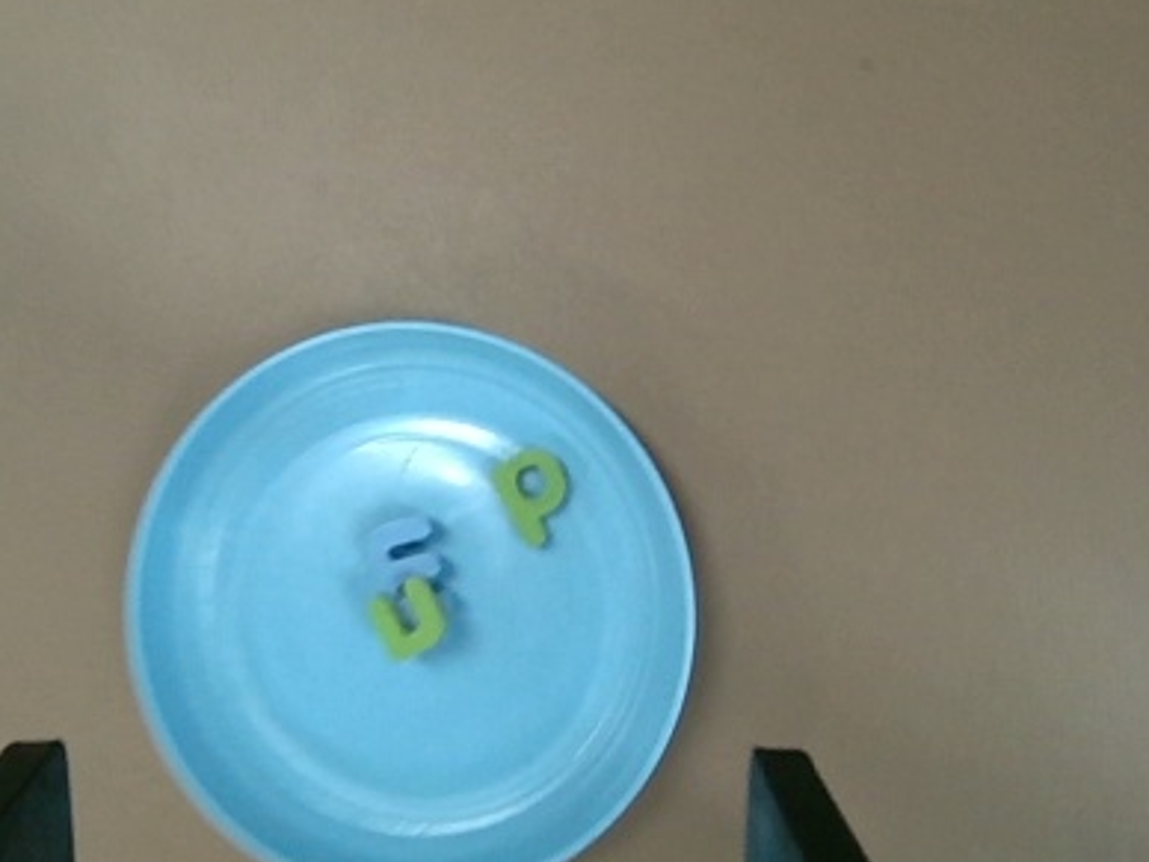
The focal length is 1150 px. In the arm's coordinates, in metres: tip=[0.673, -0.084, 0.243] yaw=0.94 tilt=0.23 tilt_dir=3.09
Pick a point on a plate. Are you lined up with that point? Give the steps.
Plate: pixel (279, 706)
Spot straight below the gripper: (543, 623)
Error right in the image ≈ -0.098 m
Error up in the image ≈ -0.031 m
Image right, in the arm's axes = (cos(yaw), sin(yaw)) = (cos(0.94), sin(0.94)) = (0.590, 0.808)
Image up, in the arm's axes = (-sin(yaw), cos(yaw)) = (-0.808, 0.590)
Move = error right × image right + error up × image up = -0.098 × (0.590, 0.808) + (-0.031) × (-0.808, 0.590) = (-0.033, -0.097) m
Goal = tip + move = (0.673, -0.084) + (-0.033, -0.097) = (0.640, -0.181) m
Distance to move = √((-0.033)² + (-0.097)²) = 0.102 m
Lined up (within 0.02 m)? 0.102 ≥ 0.02, so no
